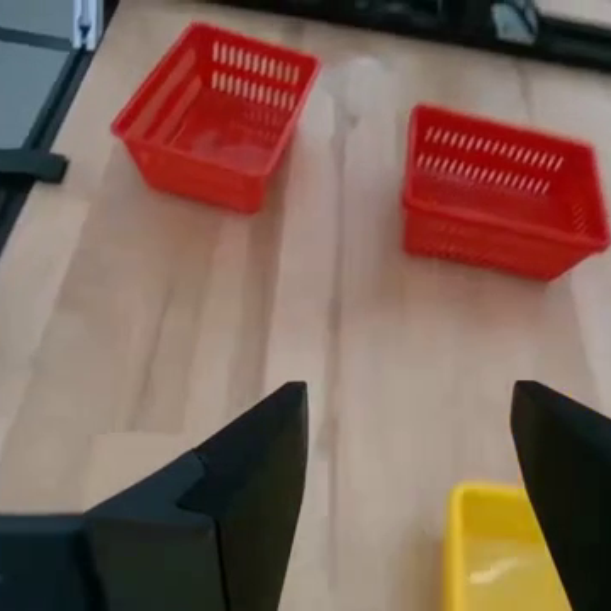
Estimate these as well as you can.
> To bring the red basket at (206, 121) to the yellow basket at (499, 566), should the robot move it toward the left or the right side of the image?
Right
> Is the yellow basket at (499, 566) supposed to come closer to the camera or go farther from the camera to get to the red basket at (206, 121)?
Farther
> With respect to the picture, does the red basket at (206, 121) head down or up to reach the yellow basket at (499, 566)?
Down
